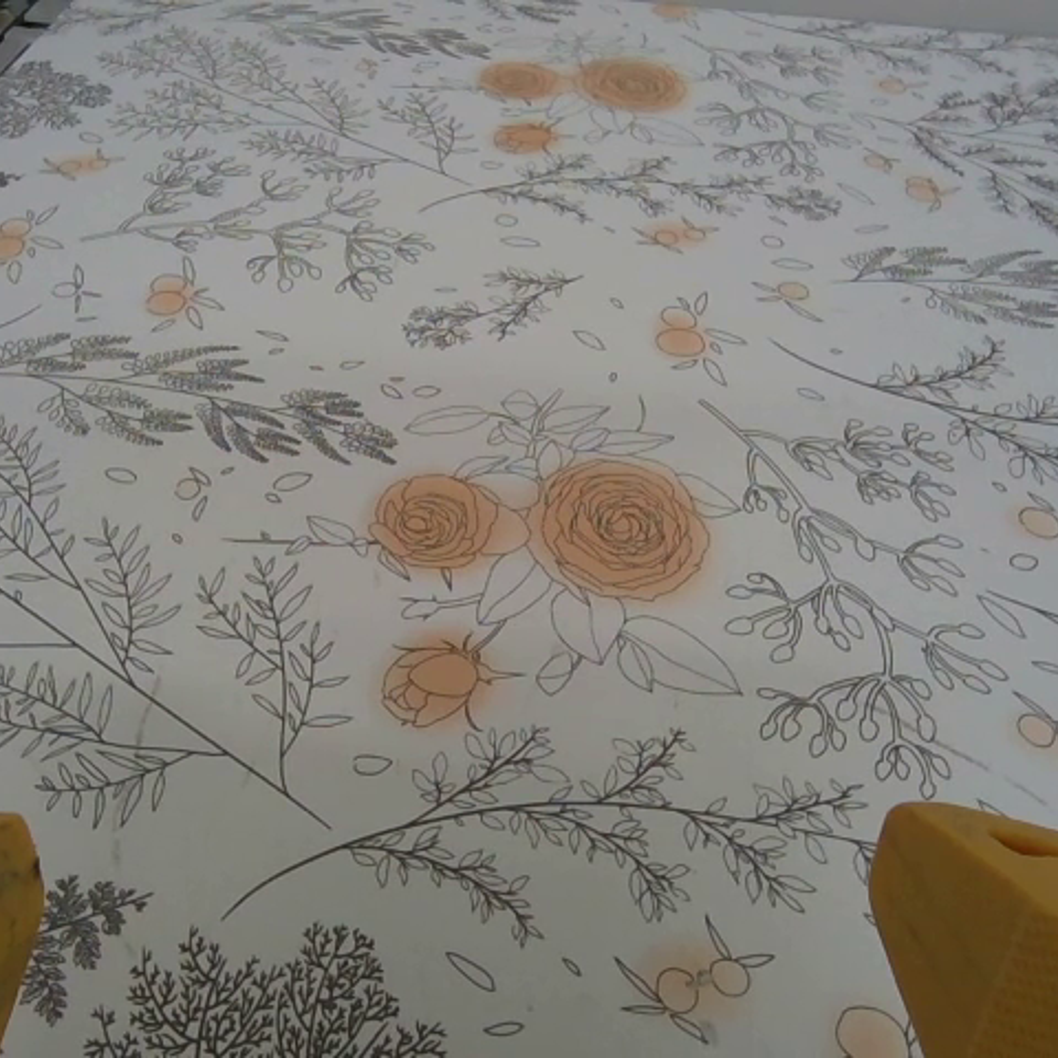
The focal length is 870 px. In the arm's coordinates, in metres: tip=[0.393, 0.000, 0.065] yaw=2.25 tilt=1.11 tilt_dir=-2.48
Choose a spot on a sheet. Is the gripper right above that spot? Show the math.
Sheet: pixel (441, 474)
Going straight down, the gripper lands at: (442, 970)
Offset right in the image ≈ 0.000 m
Offset up in the image ≈ 0.105 m
Image right, in the arm's axes = (cos(yaw), sin(yaw)) = (cos(2.25), sin(2.25)) = (-0.628, 0.778)
Image up, in the arm's axes = (-sin(yaw), cos(yaw)) = (-0.778, -0.628)
Move = offset right * image right + offset up * image up = 0.000 * (-0.628, 0.778) + 0.105 * (-0.778, -0.628) = (-0.082, -0.066) m
Goal = tip + move = (0.393, 0.000) + (-0.082, -0.066) = (0.311, -0.066) m
Distance to move = sqrt((-0.082)^2 + (-0.066)^2) = 0.105 m
Lined up (within 0.02 m)? 0.105 >= 0.02, so no
